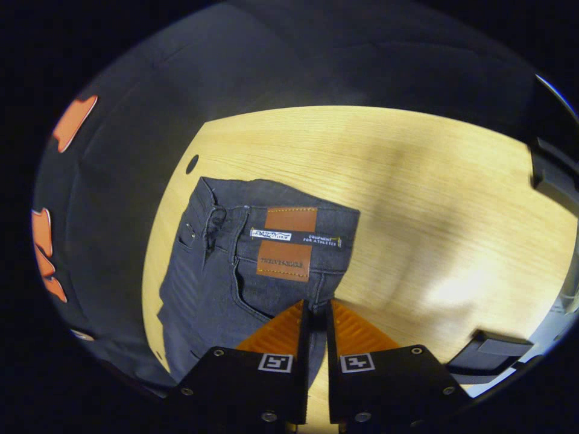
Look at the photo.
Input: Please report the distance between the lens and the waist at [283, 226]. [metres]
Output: Close to 0.174 m.
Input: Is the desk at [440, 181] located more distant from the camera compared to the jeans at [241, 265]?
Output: no
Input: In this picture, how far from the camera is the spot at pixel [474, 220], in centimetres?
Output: The spot at pixel [474, 220] sits about 9.1 cm away.
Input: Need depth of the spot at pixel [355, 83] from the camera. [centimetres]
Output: About 46.6 cm.
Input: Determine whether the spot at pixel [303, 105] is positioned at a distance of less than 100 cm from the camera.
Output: yes
